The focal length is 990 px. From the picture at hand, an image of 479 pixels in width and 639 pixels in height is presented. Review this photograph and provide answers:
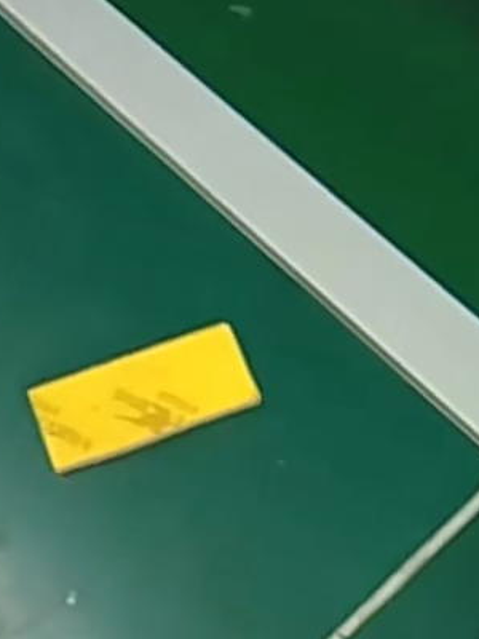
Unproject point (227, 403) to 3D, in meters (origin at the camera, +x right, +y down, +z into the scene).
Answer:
(-0.005, 0.034, 0.396)

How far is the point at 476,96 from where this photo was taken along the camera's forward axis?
0.608 metres

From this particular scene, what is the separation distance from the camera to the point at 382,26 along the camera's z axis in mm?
599

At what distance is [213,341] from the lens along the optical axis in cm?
40.7

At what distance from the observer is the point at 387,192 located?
2.098ft

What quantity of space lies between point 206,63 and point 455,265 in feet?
0.675

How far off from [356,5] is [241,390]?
11.62 inches

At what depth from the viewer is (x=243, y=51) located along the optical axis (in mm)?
600

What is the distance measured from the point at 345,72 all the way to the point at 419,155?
0.069 meters

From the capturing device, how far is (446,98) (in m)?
0.612

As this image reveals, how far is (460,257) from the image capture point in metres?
0.653

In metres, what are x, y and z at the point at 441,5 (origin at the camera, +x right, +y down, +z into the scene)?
(0.114, -0.179, 0.591)

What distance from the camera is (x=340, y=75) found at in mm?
610

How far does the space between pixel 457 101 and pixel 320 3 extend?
0.100 metres

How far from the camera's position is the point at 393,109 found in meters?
0.618

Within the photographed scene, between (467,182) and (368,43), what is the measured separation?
105 mm

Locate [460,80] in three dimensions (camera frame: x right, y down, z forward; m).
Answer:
(0.128, -0.140, 0.606)
